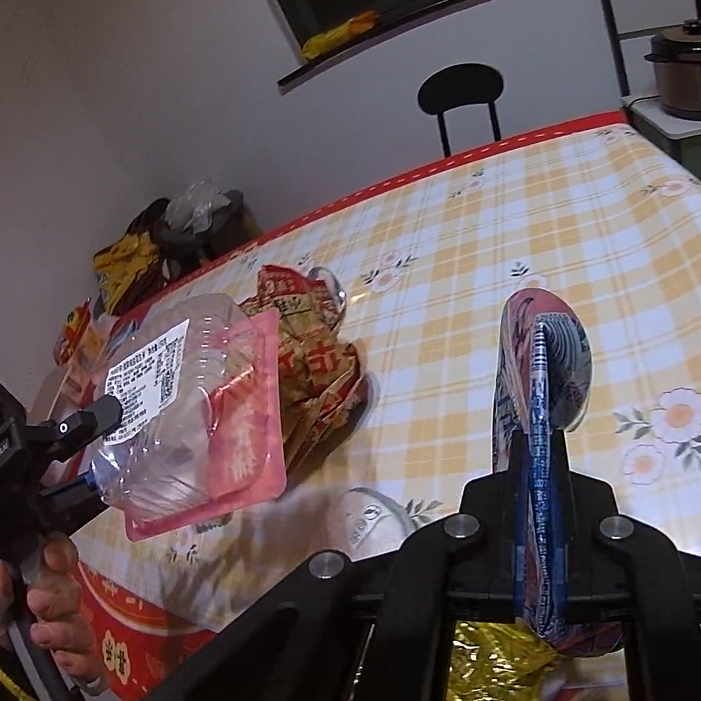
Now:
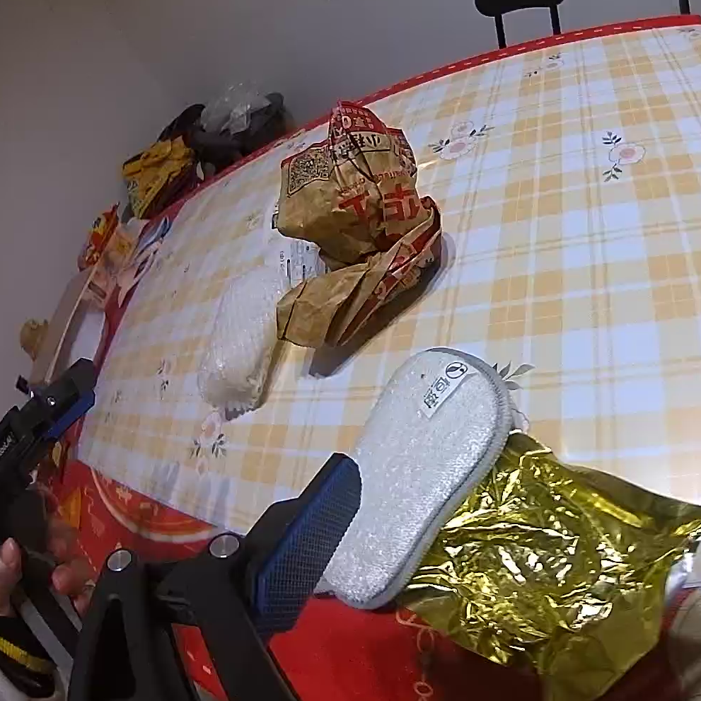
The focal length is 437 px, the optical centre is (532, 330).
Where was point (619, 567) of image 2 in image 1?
[508, 673]
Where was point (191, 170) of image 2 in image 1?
[157, 267]
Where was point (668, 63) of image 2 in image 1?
[582, 175]
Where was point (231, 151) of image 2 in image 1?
[195, 248]
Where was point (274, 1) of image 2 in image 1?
[232, 97]
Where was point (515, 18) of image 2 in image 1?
[456, 116]
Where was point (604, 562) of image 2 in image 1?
[496, 668]
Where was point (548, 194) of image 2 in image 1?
[459, 334]
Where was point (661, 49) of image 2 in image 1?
[577, 158]
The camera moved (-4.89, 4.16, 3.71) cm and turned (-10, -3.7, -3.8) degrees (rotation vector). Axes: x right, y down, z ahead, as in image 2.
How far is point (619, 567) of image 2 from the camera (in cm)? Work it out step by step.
In image 1: (508, 673)
Lens distortion: too large to triangulate
Depth by eye ≈ 16.5 cm
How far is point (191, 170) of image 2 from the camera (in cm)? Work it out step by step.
In image 1: (157, 267)
Lens distortion: too large to triangulate
Depth by eye ≈ 88.9 cm
